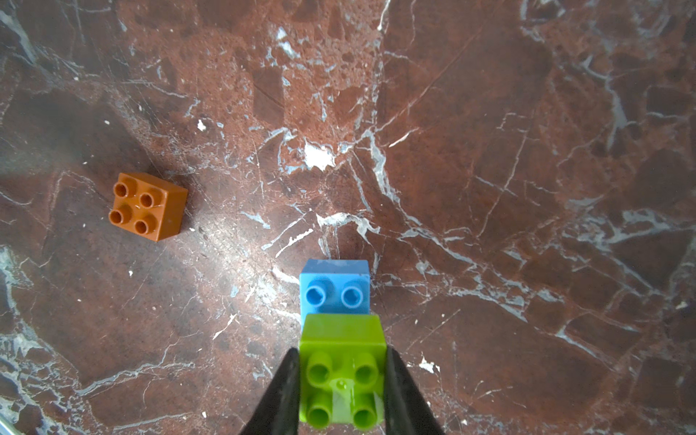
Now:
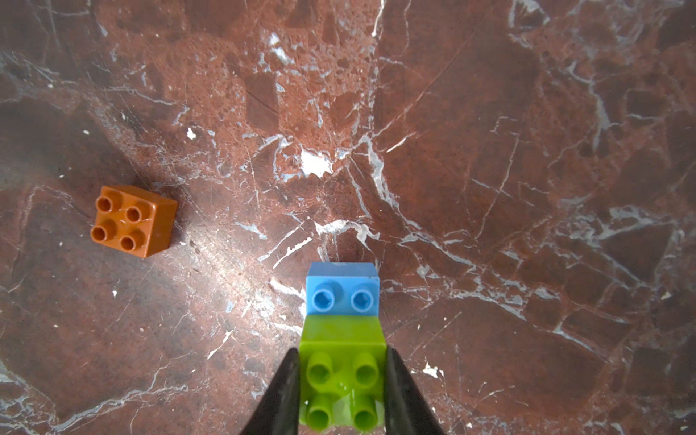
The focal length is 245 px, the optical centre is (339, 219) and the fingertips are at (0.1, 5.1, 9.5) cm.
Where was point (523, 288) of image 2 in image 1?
[525, 289]
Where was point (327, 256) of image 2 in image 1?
[327, 247]
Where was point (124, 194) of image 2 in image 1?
[139, 180]
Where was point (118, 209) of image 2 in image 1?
[134, 195]
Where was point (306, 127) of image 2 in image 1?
[310, 121]
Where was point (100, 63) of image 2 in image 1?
[120, 57]
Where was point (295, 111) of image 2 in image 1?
[300, 105]
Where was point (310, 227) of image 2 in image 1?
[312, 219]
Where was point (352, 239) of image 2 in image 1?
[353, 232]
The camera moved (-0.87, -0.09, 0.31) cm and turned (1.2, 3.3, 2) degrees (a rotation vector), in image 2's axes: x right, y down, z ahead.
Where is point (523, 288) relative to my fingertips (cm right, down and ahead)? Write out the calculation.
Same point in image 1: (525, 289)
Lens distortion: small
Without the rotation = (525, 289) rotated by (-1.2, -3.3, -2) degrees = (507, 286)
Shift in x = 507 - 523 = -16 px
Pixels from centre = 507 - 339 = 168 px
Depth = (focal length * move right - pixels from centre * move ahead) / shift = (245 * (-0.87) - 168 * 0.31) / (-16) = (-213.15 - 52.08) / (-16) = -265.23 / (-16) = 16.6 cm
Right of the camera: about 12.5 cm
Down from the camera: about 4.4 cm
From the fingertips = (right, down, depth) - fingertips = (12.5, 4.4, 16.6) - (0.1, 5.1, 9.5) = (12.4, -0.7, 7.1) cm
Would the fingertips close on that exact spot? no
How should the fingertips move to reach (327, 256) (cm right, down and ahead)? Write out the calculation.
Same point in image 1: (327, 247)
Lens distortion: small
Without the rotation = (327, 247) rotated by (-1.2, -3.3, -2) degrees = (314, 253)
Shift in x = 314 - 327 = -13 px
Pixels from centre = 314 - 339 = -25 px
Depth = (focal length * move right - pixels from centre * move ahead) / shift = (245 * (-0.87) - (-25) * 0.31) / (-13) = (-213.15 - (-7.75)) / (-13) = -205.4 / (-13) = 15.8 cm
Right of the camera: about -0.8 cm
Down from the camera: about 2.2 cm
From the fingertips = (right, down, depth) - fingertips = (-0.8, 2.2, 15.8) - (0.1, 5.1, 9.5) = (-0.9, -2.9, 6.3) cm
Would the fingertips close on that exact spot? no
